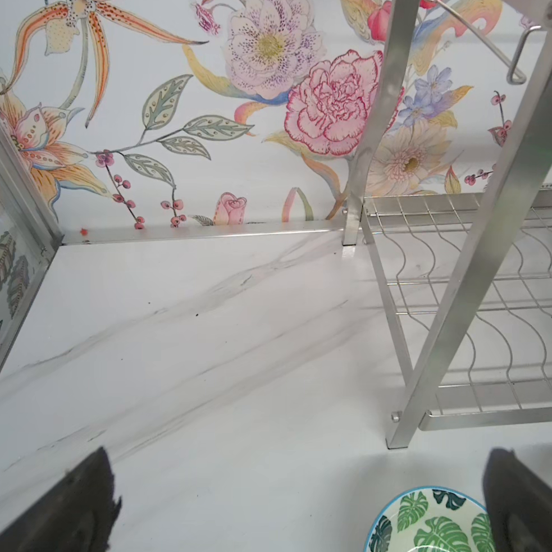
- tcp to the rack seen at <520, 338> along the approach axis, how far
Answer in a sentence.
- Measured along the approach axis, the fingertips are short of the rack seen at <520, 338> by 0.296 m.
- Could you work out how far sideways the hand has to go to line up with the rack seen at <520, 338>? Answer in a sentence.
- With respect to the gripper tips, the lateral displacement of the rack seen at <520, 338> is 0.267 m right.
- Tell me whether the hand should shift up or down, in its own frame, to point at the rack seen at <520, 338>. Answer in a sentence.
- To aim directly at the rack seen at <520, 338>, the end effector must shift, in its own frame, down.
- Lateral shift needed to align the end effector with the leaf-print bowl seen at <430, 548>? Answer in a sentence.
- The sideways correction needed to align the end effector with the leaf-print bowl seen at <430, 548> is 0.108 m right.
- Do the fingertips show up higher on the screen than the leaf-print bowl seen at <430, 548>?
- Yes.
